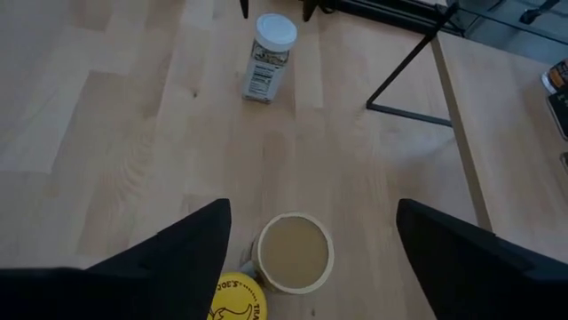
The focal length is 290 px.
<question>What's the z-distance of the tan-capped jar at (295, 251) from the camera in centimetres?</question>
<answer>I'd estimate 21.2cm.</answer>
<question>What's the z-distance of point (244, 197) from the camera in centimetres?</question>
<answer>I'd estimate 32.9cm.</answer>
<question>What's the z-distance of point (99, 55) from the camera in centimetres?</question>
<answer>I'd estimate 35.6cm.</answer>
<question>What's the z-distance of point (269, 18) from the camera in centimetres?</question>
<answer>I'd estimate 30.9cm.</answer>
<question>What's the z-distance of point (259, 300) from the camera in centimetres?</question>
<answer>I'd estimate 18.9cm.</answer>
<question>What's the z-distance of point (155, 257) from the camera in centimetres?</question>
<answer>I'd estimate 6.3cm.</answer>
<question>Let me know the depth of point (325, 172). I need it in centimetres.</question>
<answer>Estimated at 37.4cm.</answer>
